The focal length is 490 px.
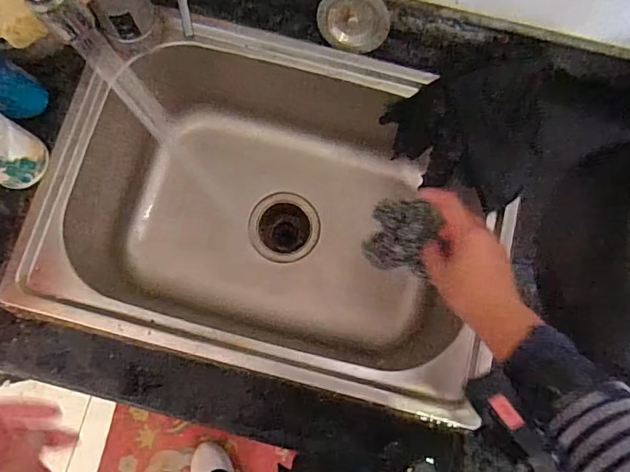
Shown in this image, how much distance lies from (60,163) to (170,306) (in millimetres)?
272

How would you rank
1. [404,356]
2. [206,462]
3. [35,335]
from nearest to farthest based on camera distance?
1. [35,335]
2. [404,356]
3. [206,462]

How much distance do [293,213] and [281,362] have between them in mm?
326

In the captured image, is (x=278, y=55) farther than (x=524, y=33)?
Yes

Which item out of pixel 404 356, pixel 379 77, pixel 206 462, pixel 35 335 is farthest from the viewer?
pixel 206 462

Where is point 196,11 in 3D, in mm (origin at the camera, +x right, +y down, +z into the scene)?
(-148, -279, 601)

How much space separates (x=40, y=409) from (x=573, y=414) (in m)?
0.407

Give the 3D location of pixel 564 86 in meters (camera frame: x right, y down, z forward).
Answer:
(0.340, -0.205, 0.667)

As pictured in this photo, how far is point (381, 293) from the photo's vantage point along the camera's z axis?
2.471 feet

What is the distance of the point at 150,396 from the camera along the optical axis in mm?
530

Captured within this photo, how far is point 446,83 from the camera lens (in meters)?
0.583

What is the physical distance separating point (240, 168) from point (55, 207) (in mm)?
287

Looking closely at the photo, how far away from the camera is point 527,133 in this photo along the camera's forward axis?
1.805 feet

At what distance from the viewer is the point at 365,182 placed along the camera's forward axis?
2.514 feet

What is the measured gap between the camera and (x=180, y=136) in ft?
2.417

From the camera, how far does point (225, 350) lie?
1.775ft

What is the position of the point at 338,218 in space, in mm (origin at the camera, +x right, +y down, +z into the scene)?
(37, -28, 779)

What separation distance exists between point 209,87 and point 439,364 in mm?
501

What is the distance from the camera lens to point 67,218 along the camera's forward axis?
567mm

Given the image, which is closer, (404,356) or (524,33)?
(524,33)

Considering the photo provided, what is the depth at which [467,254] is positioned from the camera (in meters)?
0.478

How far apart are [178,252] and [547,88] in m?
0.583

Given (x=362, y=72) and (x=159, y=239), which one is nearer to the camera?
(x=362, y=72)
